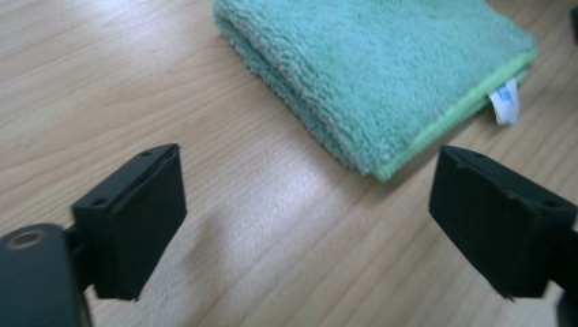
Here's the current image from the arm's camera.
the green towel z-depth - 12 cm
